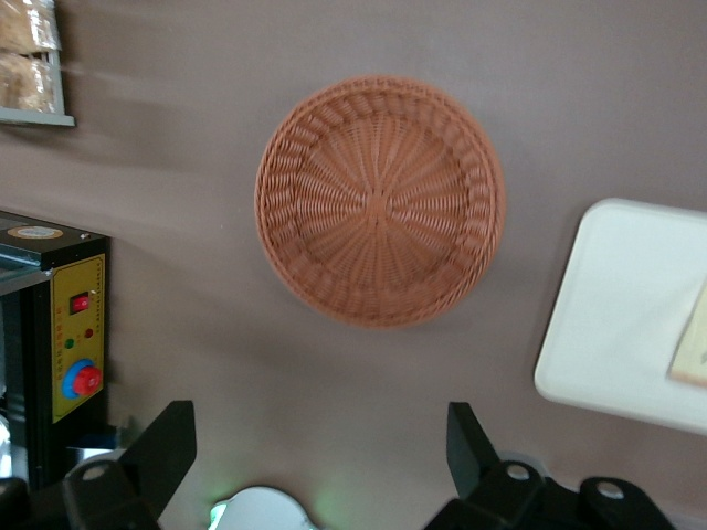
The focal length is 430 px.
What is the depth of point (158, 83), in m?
0.558
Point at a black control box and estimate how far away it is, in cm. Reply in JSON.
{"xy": [55, 342], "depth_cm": 56.1}
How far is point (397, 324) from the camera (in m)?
0.529
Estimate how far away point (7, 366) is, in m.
0.560
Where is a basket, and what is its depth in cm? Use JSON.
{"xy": [378, 201], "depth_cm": 53.7}
